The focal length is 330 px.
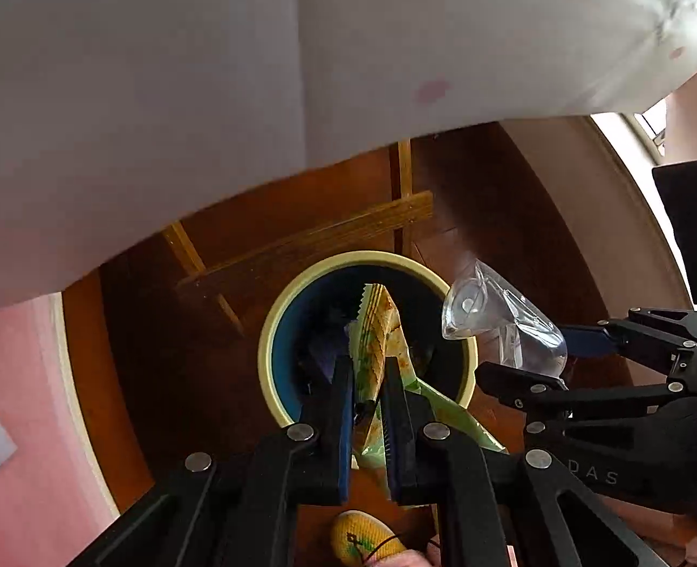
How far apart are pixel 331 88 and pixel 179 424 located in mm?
673

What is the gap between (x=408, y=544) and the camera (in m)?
0.491

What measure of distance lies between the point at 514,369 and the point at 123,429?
0.501 metres

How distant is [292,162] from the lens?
0.101 metres

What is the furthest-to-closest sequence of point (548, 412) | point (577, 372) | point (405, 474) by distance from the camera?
point (577, 372)
point (548, 412)
point (405, 474)

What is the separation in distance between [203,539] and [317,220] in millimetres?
678

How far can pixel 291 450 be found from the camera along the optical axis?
66 mm

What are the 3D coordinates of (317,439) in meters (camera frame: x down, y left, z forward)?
(0.036, 0.007, 0.071)

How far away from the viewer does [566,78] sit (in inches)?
3.55

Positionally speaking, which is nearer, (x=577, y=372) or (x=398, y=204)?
(x=398, y=204)

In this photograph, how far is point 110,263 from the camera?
2.095 ft

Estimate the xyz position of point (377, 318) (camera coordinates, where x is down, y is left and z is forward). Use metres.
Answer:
(0.013, -0.011, 0.124)

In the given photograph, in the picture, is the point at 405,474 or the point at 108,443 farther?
the point at 108,443

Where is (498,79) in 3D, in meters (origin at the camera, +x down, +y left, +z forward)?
(-0.068, -0.049, 0.087)

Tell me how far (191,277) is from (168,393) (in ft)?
0.951

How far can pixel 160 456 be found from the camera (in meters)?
0.534

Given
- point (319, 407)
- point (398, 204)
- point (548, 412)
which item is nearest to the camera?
point (319, 407)

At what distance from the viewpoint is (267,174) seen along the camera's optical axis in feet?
0.336

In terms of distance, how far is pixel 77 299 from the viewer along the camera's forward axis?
0.372 meters

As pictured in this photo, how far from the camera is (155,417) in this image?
55.7 centimetres

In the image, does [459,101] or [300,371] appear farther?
[300,371]

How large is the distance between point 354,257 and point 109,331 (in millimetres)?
594

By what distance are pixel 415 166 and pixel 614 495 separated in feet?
2.554
